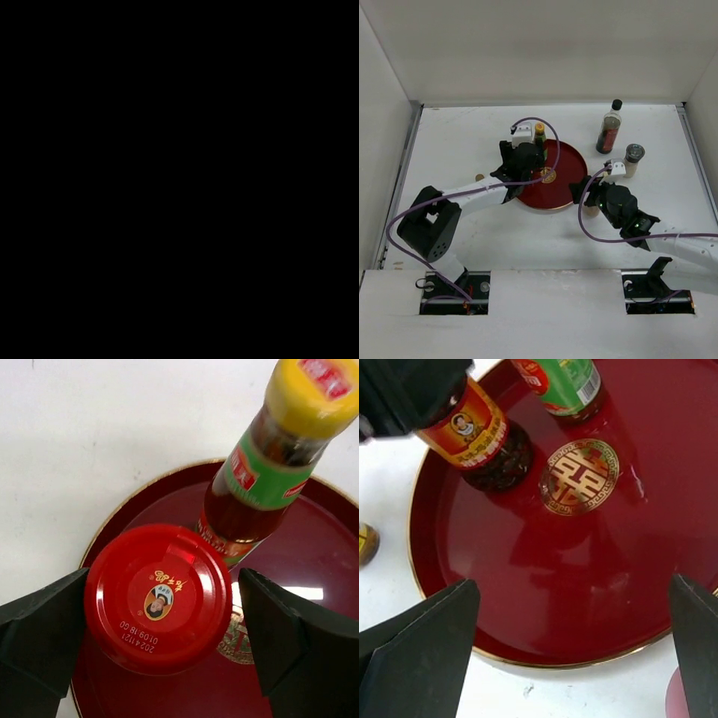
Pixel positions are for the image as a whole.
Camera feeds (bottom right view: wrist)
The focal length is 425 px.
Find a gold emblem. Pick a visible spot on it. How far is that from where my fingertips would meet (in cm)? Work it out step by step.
Where the fingertips would meet: at (572, 586), depth ≈ 14.9 cm
Gold emblem: at (579, 473), depth ≈ 33.8 cm
Forward = object depth − fingertip depth = 33.8 − 14.9 = 18.9 cm
Right of the fingertips ≈ 0.0 cm
Down from the fingertips ≈ -6.5 cm
Straight-line distance = √(forward² + right² + down²) = √(18.9² + 0.0² + (-6.5)²) = 20.0 cm
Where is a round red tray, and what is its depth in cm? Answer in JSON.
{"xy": [671, 452], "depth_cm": 31.2}
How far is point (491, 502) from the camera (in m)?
0.363
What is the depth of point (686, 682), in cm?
12.3
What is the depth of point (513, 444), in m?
0.335
